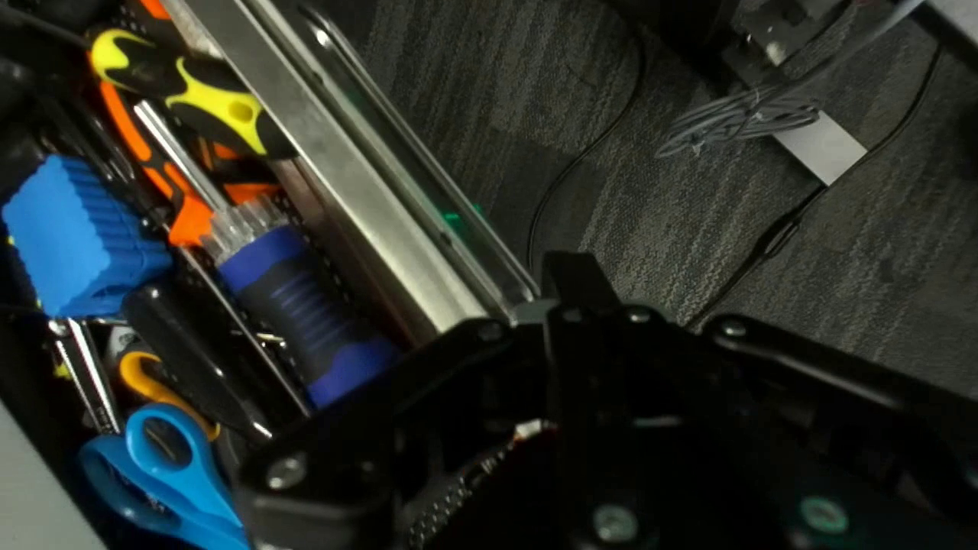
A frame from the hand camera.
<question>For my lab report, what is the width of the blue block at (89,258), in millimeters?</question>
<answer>67</answer>
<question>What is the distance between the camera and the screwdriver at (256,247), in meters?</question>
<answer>0.212</answer>
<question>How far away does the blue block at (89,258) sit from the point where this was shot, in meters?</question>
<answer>0.240</answer>
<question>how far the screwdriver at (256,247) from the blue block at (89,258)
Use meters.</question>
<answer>0.088</answer>
